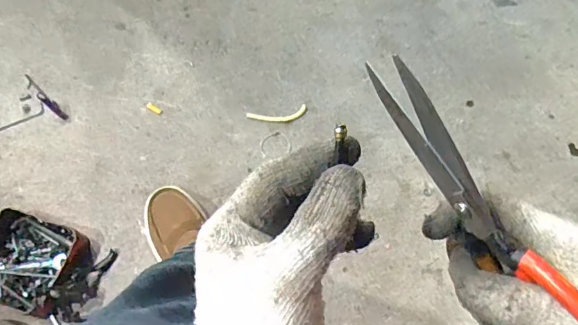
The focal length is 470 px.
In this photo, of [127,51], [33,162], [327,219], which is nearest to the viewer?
[327,219]

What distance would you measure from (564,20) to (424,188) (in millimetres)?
511

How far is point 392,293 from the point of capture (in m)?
0.818

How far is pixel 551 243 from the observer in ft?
0.919

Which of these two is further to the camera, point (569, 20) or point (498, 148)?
point (569, 20)

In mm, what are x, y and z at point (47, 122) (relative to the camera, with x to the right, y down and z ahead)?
(-474, -78, 919)

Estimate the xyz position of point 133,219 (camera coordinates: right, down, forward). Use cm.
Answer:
(-28.5, 10.4, 85.9)

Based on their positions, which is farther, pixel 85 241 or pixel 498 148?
pixel 498 148

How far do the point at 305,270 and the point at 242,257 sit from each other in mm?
35

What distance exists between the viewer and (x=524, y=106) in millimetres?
954

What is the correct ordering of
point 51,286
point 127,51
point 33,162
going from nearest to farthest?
point 51,286, point 33,162, point 127,51

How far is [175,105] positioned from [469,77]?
609mm

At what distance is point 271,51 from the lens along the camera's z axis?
3.239 feet

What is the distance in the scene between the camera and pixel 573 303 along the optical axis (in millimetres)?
248

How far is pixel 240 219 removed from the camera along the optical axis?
0.255 metres

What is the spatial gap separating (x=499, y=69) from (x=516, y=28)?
10.9cm

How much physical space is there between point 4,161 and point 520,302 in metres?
0.920

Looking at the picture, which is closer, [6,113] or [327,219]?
[327,219]

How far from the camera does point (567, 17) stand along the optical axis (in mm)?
1018

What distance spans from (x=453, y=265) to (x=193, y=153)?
0.662 m

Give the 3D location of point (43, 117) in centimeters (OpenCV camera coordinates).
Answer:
(-48.5, -8.8, 92.3)

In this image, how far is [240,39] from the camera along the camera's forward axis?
0.995 meters

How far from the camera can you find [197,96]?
0.951 m
